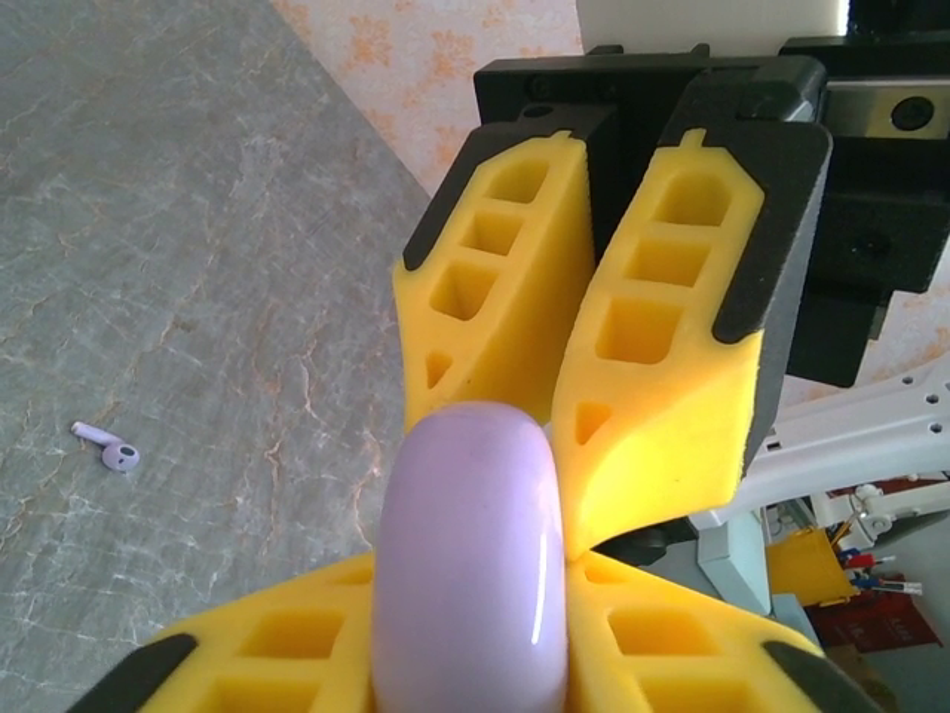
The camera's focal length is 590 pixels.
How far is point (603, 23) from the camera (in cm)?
12.5
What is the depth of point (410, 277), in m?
0.105
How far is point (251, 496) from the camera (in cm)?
33.1
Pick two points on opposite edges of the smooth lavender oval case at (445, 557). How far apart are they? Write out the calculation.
Actual span ≈ 1.9 cm
Opposite edges: (376, 557), (563, 557)
Span in pixels = 563 - 376 = 187 px
